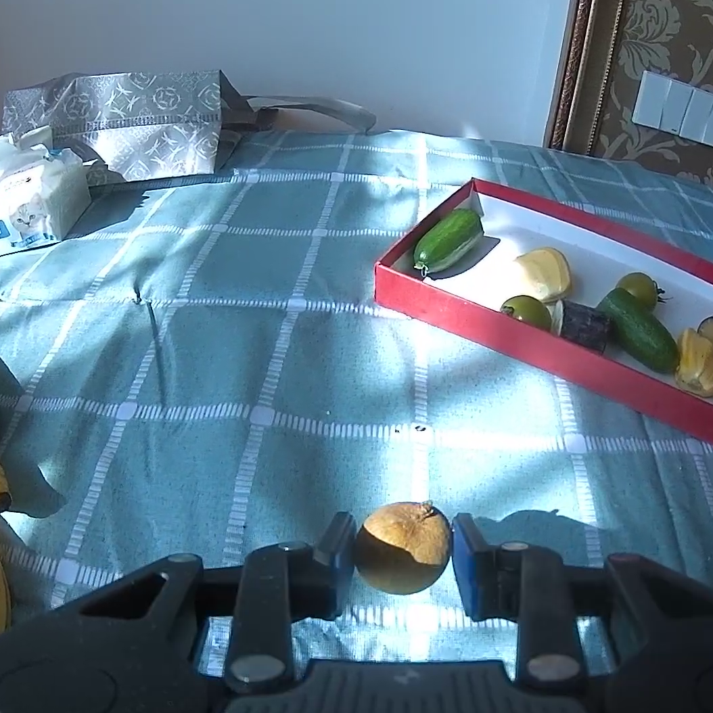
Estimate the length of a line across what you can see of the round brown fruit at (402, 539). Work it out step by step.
Real size ~ 2.7 cm
Edges: (402, 502), (402, 595)
Size in pixels = 595 - 502 = 93 px
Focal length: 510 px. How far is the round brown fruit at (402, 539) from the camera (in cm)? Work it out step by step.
Distance = focal length * real size / size in pixels = 510 * 2.7 / 93 = 14.8 cm
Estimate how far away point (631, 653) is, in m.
0.067
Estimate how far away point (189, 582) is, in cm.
8.1
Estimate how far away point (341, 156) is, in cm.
52.2
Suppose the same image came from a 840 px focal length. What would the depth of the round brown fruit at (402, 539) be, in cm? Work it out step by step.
Distance = focal length * real size / size in pixels = 840 * 2.7 / 93 = 24.4 cm
